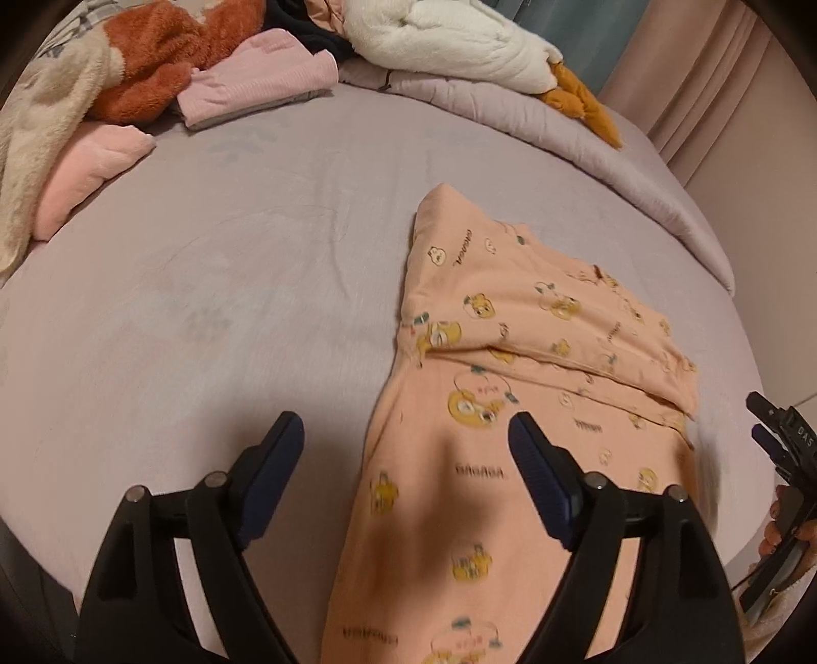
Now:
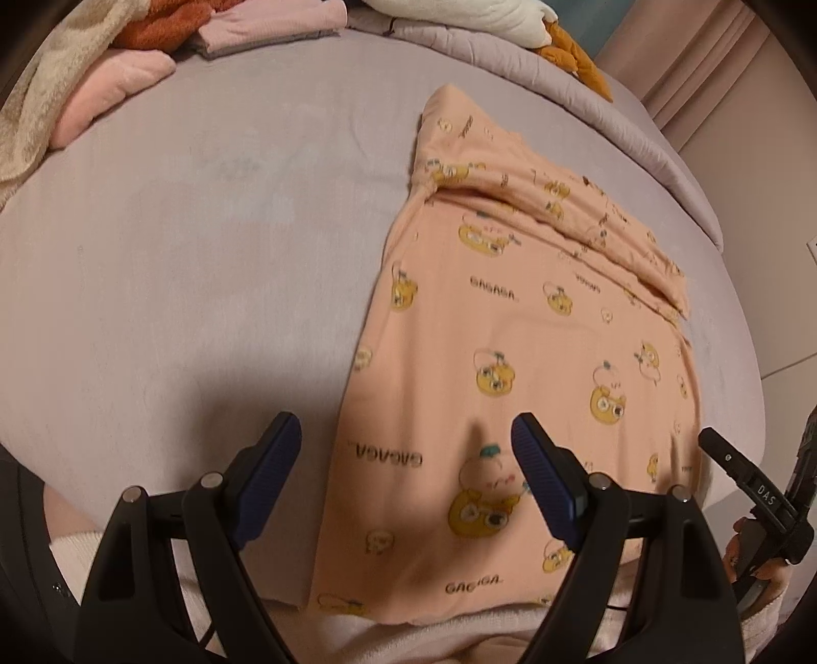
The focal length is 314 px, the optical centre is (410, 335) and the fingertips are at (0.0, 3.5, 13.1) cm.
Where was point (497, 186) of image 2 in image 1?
[494, 343]
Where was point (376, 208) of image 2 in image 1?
[356, 384]
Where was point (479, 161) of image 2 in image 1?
[477, 291]
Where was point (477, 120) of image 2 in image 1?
[476, 232]
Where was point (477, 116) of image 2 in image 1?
[476, 225]
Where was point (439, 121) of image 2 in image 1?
[431, 251]
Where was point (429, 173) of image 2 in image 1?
[416, 338]
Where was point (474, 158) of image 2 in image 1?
[472, 287]
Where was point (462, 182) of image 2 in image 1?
[454, 346]
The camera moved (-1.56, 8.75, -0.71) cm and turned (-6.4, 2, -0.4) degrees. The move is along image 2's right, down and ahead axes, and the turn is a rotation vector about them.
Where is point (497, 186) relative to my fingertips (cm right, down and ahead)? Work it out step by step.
In image 1: (494, 343)
Lens distortion: too large to triangulate
Estimated depth ≈ 19.7 cm
Right of the camera ≈ 6.1 cm
Down from the camera ≈ -10.5 cm
From the fingertips = (right, down, depth) - fingertips = (6.1, -10.5, 19.7) - (0.0, 3.5, 13.1) = (6.1, -14.0, 6.6) cm
Between the fingers? no
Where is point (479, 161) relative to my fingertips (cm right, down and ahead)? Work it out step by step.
In image 1: (477, 291)
Lens distortion: too large to triangulate
Estimated depth ≈ 22.7 cm
Right of the camera ≈ 5.7 cm
Down from the camera ≈ -14.4 cm
From the fingertips = (right, down, depth) - fingertips = (5.7, -14.4, 22.7) - (0.0, 3.5, 13.1) = (5.7, -17.9, 9.6) cm
Between the fingers? no
